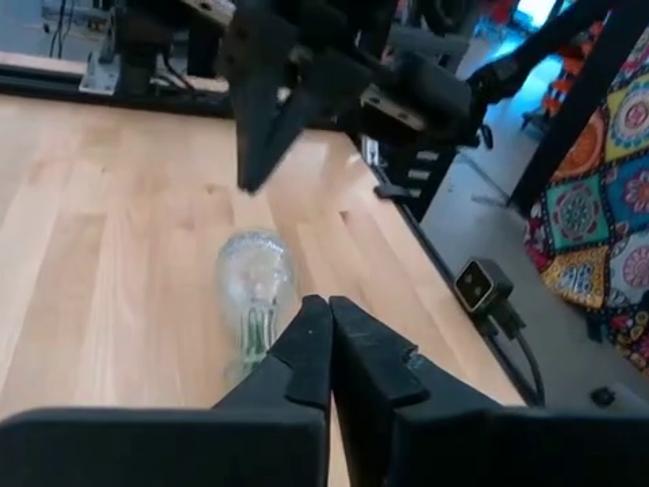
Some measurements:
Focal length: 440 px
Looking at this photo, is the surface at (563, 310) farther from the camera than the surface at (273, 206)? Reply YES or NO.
YES
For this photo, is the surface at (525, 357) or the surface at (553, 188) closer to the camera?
The surface at (525, 357)
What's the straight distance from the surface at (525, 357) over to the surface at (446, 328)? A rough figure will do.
3 in
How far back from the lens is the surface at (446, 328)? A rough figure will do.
18 in
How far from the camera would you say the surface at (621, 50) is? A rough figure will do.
81 in
